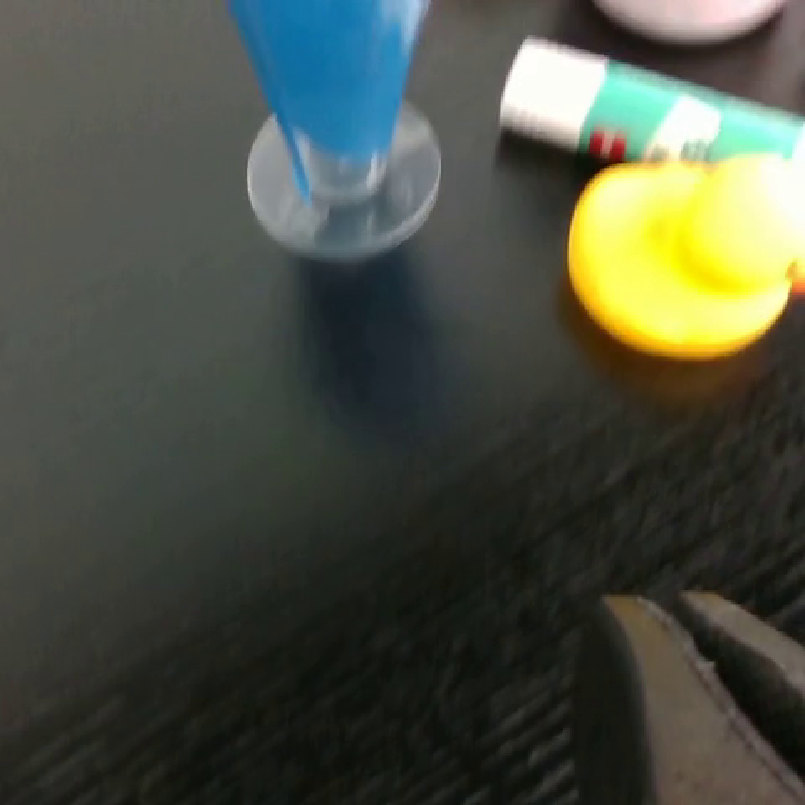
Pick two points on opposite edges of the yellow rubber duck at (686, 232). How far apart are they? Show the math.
Actual size ≈ 4.6 cm
Edges: (686, 163), (686, 358)
Size in the image = 358 - 163 = 195 px
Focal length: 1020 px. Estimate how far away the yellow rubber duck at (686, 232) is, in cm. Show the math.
Depth = focal length · actual size / size in the image = 1020 · 4.6 / 195 = 24.1 cm
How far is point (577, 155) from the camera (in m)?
0.27
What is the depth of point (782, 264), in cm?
20.8
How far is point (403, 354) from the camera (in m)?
0.25
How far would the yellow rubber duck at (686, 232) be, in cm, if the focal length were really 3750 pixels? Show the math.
Depth = focal length · actual size / size in the image = 3750 · 4.6 / 195 = 88.5 cm
